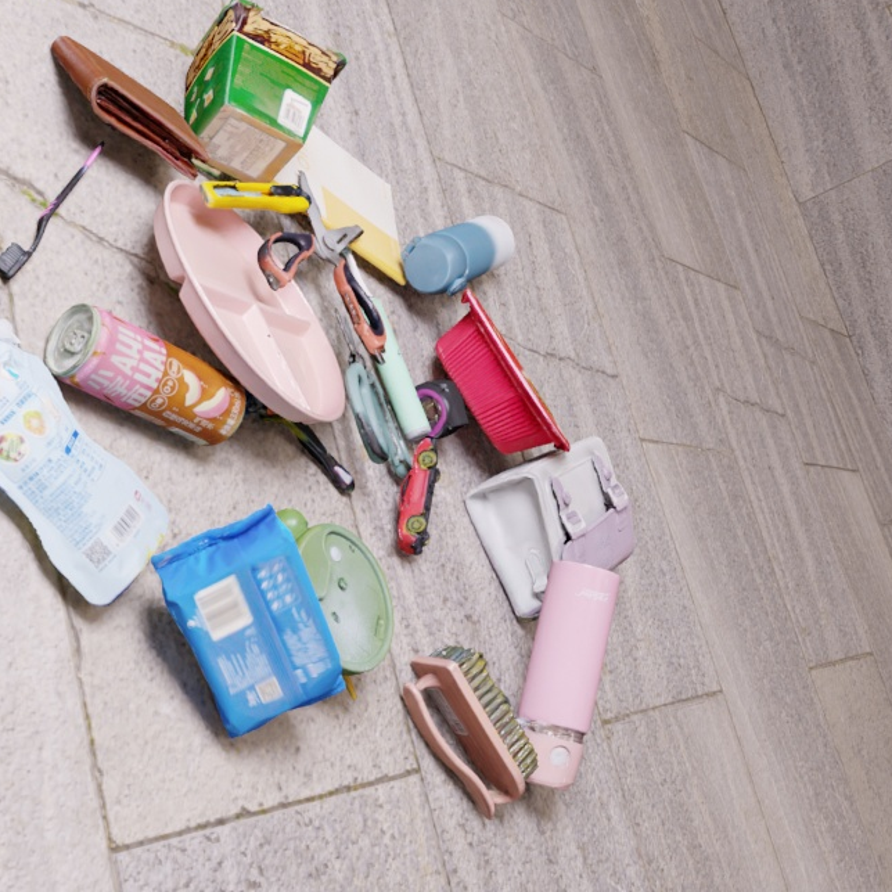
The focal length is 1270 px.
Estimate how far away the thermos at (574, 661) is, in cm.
114.6
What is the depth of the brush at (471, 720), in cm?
107.0
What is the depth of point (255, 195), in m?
1.073
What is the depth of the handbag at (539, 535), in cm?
130.3
